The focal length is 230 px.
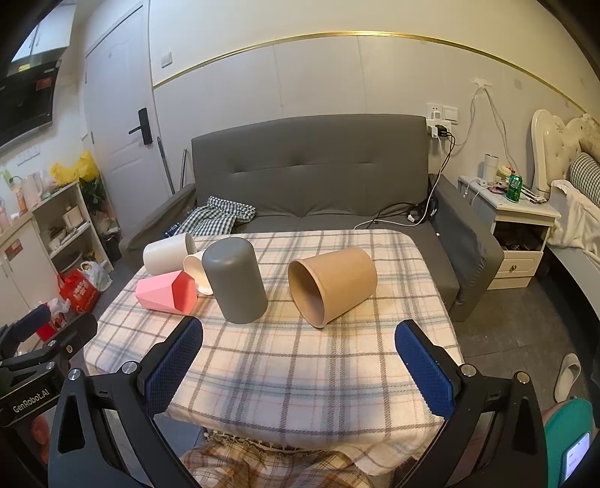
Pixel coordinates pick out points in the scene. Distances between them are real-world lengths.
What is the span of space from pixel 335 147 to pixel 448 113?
1.970 feet

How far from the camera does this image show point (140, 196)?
55.62 inches

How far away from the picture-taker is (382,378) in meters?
0.21

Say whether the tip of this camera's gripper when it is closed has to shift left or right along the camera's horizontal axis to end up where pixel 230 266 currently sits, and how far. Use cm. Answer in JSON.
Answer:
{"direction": "left", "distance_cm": 8.0}

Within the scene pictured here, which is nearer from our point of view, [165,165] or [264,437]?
[264,437]

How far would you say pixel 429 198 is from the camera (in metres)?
0.86

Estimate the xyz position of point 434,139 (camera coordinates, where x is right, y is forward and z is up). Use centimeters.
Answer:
(64.1, 87.0, 53.1)

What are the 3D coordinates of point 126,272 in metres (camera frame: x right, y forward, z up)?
(-1.325, 1.399, -0.160)

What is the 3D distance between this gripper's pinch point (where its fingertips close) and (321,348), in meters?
0.15

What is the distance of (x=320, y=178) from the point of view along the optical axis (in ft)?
3.19

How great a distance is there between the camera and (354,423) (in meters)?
0.17

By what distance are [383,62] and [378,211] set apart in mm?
718

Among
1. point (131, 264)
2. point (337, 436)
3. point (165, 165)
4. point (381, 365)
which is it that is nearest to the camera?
point (337, 436)

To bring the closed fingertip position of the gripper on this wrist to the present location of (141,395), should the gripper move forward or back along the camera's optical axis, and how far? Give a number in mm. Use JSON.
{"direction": "back", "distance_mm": 79}

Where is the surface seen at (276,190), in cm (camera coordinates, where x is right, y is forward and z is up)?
(-10.6, 103.4, 28.2)

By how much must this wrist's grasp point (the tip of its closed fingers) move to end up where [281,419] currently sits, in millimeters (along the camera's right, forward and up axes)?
(-19, 53, -128)

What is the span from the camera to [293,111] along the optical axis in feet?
3.12

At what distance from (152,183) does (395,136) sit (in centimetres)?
151.9

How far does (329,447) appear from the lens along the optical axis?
0.17 m

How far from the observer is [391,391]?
0.630ft

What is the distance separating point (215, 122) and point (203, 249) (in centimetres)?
90.7

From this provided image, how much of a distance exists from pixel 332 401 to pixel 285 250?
0.29 m

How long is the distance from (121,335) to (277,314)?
27.0 centimetres

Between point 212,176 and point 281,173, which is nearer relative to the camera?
point 281,173

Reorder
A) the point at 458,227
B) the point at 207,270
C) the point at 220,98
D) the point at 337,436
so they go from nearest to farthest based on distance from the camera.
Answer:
the point at 337,436
the point at 207,270
the point at 458,227
the point at 220,98

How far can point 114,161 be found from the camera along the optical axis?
50.04 inches

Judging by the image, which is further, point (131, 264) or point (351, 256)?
point (131, 264)
